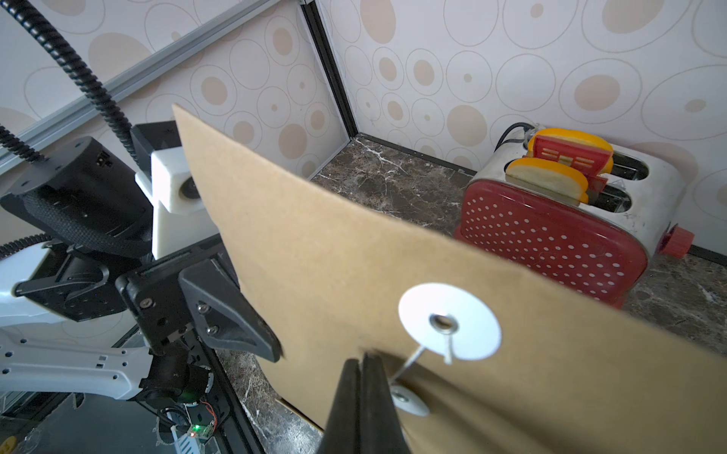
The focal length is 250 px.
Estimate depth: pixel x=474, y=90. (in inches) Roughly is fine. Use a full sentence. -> The distance from the camera to pixel x=474, y=90 is 22 in.
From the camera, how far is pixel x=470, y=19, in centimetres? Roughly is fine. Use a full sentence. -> The distance from the camera to pixel x=470, y=19 is 47 cm.
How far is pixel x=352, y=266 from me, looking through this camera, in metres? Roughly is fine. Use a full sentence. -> Looking through the camera, pixel x=352, y=266 is about 0.08 m away.
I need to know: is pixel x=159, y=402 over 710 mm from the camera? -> no
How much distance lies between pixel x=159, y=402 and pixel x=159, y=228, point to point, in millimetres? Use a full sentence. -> In the real scene, pixel x=159, y=402 and pixel x=159, y=228 are separated by 454 mm, point to point.
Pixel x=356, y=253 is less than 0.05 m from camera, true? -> no
